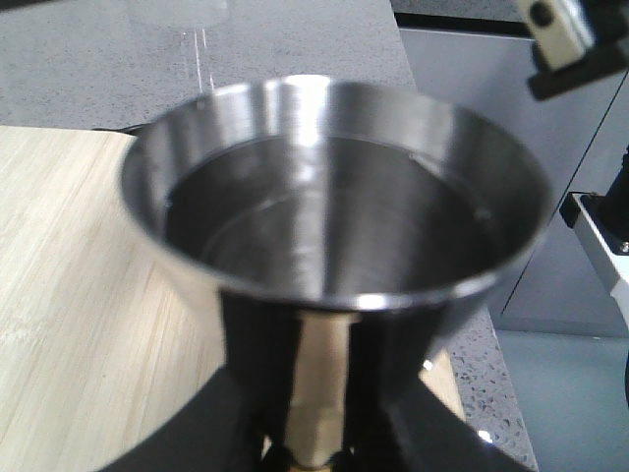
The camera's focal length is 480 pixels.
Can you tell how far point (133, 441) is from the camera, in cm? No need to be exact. I'd say 17cm.
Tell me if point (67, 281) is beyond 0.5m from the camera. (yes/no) no
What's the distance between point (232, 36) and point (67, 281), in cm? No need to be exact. 34cm or so.
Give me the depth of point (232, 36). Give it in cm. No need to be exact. Maybe 49cm.
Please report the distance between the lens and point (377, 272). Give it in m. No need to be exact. Depth: 0.12m.
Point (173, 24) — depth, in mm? It's 502mm away.
